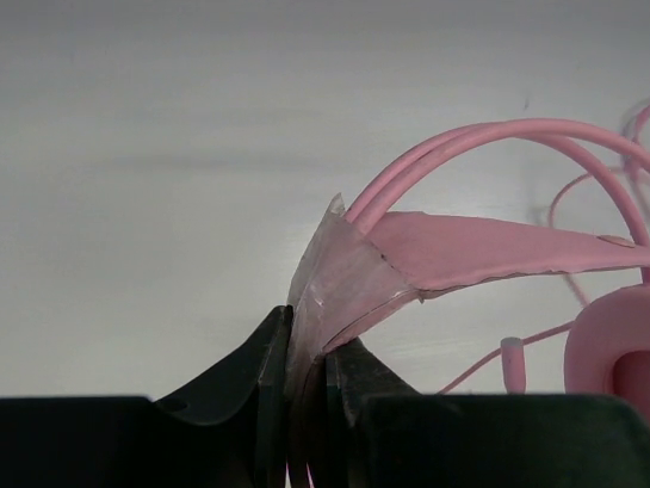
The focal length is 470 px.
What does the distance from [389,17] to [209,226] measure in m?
0.29

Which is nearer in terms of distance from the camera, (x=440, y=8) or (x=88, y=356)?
(x=88, y=356)

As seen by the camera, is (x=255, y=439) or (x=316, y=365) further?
(x=316, y=365)

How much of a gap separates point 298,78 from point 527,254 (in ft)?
1.24

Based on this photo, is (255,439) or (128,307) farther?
(128,307)

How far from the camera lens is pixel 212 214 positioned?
418mm

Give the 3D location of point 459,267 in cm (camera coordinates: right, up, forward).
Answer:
(3.8, -0.7, 13.0)

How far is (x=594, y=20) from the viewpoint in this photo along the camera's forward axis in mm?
530

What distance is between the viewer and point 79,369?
0.37m

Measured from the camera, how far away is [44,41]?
1.443ft

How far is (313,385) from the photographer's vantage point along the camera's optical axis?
10.9 centimetres

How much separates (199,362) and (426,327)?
0.653 feet

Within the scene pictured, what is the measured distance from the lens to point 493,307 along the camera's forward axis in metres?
0.43

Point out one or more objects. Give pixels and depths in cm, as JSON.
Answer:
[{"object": "headband", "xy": [481, 136], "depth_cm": 15.3}]

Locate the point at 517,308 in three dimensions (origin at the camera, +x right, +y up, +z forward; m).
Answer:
(0.179, -0.060, 0.431)

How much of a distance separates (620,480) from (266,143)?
433 mm

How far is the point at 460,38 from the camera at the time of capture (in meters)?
0.50

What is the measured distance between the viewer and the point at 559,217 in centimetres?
46.1
